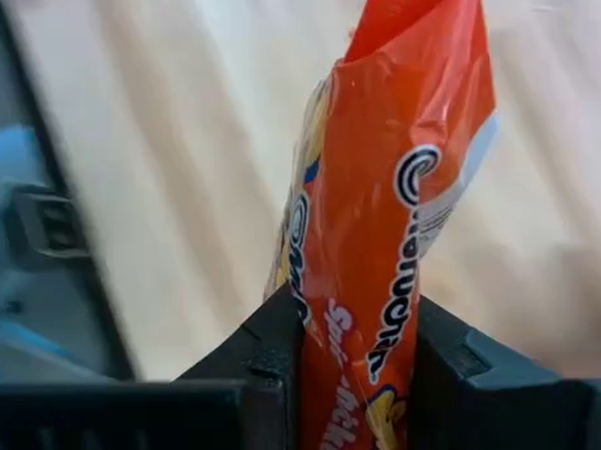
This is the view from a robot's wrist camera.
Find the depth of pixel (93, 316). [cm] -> 31.9 centimeters.
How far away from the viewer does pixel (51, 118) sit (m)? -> 0.336 meters.
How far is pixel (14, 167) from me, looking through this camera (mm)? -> 340 millimeters.
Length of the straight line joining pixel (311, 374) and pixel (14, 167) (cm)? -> 36.1 centimeters.
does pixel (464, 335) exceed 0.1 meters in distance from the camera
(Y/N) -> N.
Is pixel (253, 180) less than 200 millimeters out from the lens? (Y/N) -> N.
